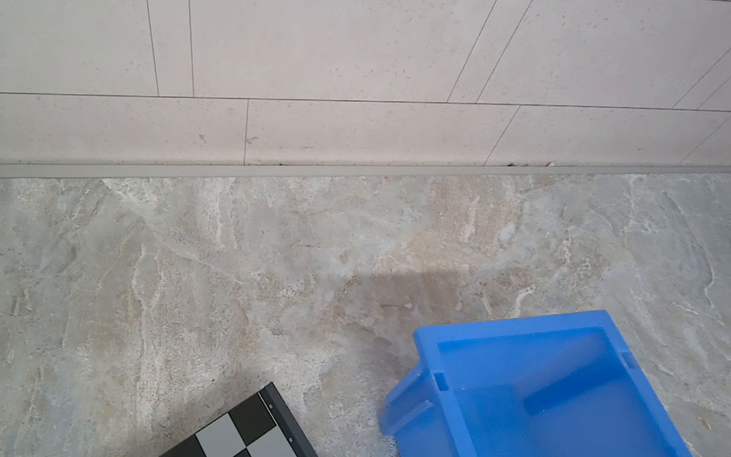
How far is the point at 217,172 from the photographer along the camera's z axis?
1.516 ft

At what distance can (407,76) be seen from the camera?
0.476 m

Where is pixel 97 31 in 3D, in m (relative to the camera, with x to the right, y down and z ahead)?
(-0.243, -0.169, 0.348)

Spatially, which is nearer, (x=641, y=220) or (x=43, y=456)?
(x=43, y=456)

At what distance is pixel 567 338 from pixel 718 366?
22.9 cm

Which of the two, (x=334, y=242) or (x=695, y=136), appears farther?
(x=695, y=136)

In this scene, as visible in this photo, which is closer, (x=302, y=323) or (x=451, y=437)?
(x=451, y=437)

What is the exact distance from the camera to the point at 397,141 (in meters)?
0.545

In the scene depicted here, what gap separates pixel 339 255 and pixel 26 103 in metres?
0.354

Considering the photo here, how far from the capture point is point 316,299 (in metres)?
0.407

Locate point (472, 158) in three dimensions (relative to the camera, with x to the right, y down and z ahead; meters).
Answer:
(0.132, -0.085, 0.598)

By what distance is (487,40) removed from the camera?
0.471 m

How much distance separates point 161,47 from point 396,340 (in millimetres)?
341

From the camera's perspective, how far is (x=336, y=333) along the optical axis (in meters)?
0.393

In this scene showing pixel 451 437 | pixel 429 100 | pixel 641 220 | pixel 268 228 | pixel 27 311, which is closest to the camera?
pixel 451 437

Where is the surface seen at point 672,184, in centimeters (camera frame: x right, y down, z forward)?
(38.1, -5.2, 64.3)

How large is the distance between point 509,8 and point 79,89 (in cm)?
42.9

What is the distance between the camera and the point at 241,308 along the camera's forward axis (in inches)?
14.95

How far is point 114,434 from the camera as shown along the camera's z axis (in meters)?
0.290

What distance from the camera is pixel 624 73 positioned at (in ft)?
1.813

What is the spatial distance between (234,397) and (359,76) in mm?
324

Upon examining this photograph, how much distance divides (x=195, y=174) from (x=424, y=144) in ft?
0.933

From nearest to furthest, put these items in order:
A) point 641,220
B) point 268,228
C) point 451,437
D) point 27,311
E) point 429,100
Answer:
point 451,437
point 27,311
point 268,228
point 429,100
point 641,220
